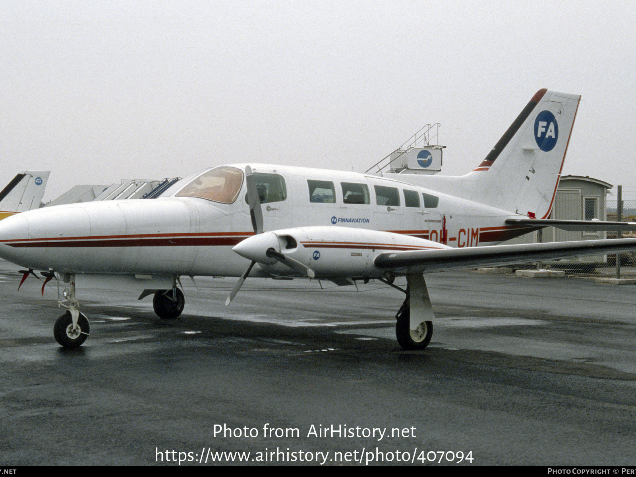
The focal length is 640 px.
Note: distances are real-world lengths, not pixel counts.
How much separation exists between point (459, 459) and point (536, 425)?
1204mm

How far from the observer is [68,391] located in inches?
254

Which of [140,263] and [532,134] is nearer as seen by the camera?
[140,263]

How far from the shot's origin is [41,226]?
8.30 metres

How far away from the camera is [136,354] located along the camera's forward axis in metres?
8.55

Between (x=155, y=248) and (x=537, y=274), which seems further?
(x=537, y=274)

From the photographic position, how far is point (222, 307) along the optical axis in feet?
46.8

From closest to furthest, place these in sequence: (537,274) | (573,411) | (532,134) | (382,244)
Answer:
1. (573,411)
2. (382,244)
3. (532,134)
4. (537,274)

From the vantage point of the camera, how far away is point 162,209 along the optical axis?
924cm

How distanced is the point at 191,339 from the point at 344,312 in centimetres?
456

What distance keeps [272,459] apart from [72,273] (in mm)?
5367

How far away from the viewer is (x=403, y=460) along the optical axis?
4.58m

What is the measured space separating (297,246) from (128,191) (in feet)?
111

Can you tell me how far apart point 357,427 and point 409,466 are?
3.00 feet

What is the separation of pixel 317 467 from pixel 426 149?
26994 mm

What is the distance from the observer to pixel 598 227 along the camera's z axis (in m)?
11.3

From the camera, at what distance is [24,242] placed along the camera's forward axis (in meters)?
8.17

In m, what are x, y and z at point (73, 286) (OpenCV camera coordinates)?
(-3.38, 0.66, 8.88)

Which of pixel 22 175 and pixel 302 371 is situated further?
pixel 22 175

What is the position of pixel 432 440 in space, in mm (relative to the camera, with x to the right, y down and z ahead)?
(881, 1562, 4982)

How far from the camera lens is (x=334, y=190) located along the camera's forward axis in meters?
10.5

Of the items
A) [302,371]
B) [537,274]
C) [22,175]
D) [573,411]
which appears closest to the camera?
[573,411]

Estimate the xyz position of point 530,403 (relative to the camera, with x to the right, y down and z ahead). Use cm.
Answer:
(203, 159, 619)
